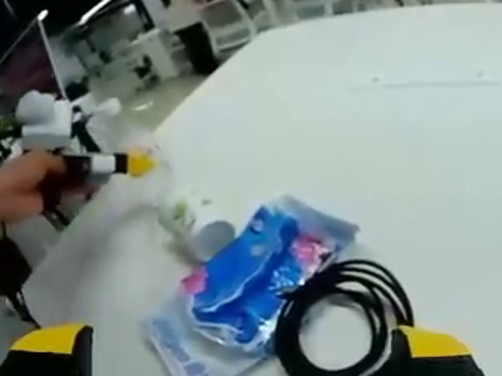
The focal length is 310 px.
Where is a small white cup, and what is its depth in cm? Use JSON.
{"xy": [187, 213], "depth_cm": 33.8}
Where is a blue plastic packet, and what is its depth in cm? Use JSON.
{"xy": [213, 330], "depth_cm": 24.1}
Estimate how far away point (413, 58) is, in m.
0.522
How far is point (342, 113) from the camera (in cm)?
47.5
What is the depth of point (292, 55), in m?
0.795
